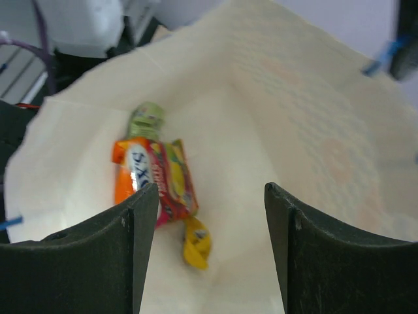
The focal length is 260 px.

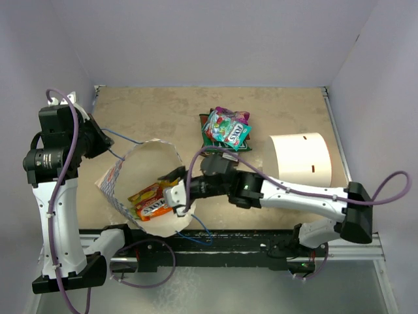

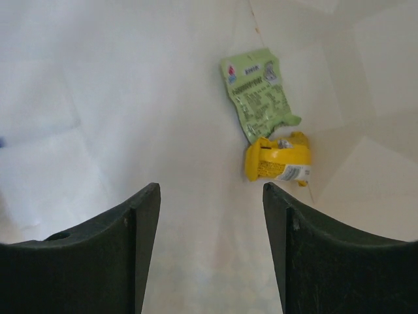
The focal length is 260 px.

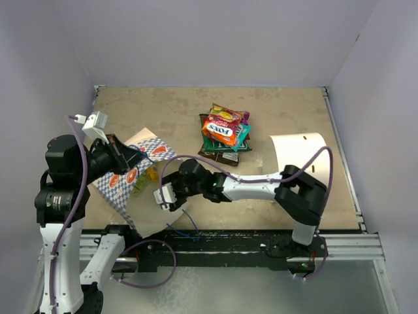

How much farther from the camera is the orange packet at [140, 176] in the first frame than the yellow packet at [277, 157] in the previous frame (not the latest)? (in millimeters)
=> 71 millimeters.
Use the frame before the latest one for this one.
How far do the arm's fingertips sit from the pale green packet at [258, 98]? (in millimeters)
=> Approx. 159 millimeters.
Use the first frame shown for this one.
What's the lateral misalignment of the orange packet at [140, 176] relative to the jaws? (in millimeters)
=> 90 millimeters to the left.
